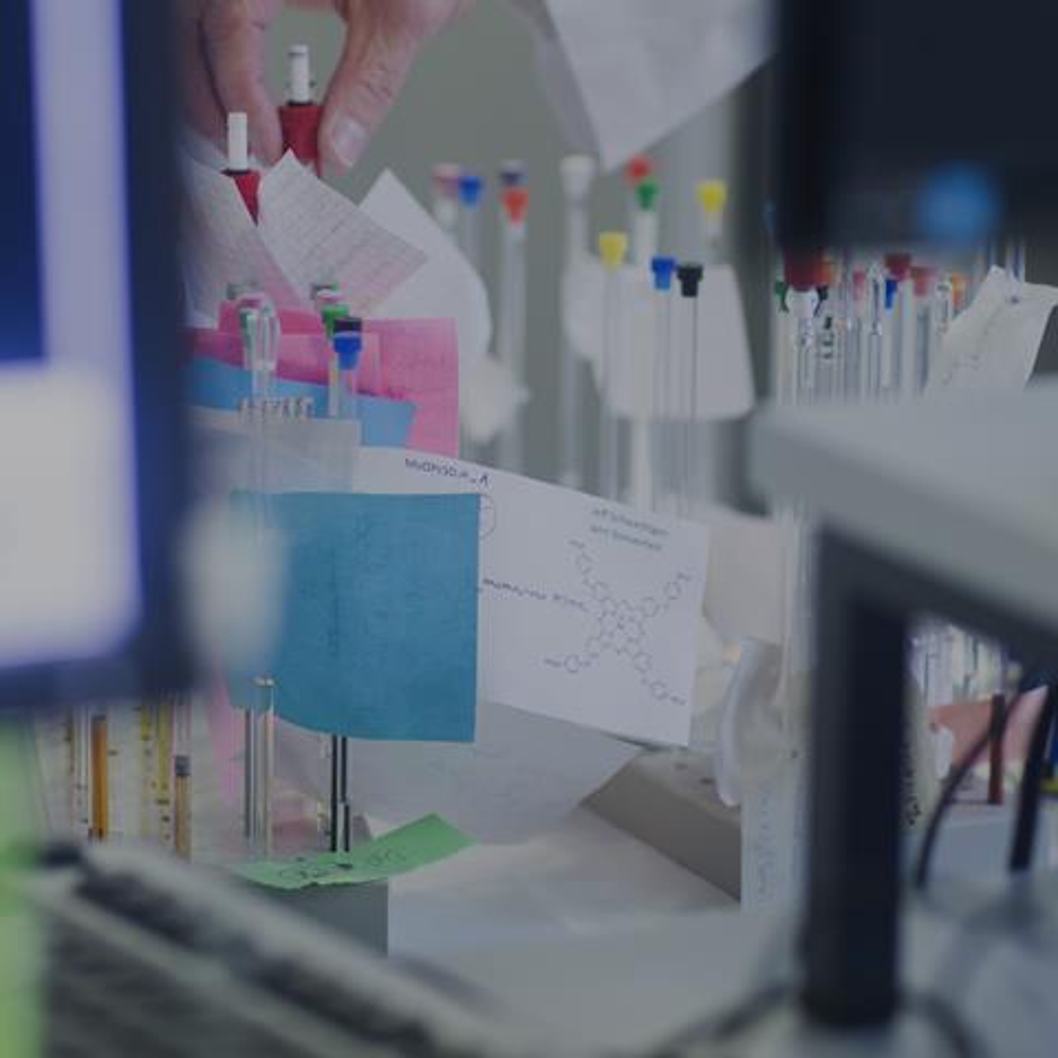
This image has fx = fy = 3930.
> Which has the larger distance to the camera, the glass tube seen at 571,362 or the clear plastic tube seen at 263,521?
The glass tube.
> Which has the larger distance to the camera, the spot at 805,148 or the green sticky note seen at 364,858?
The green sticky note seen at 364,858.
> Please verify whether the lens is less than 70 centimetres from the blue sticky note seen at 378,616.
No.
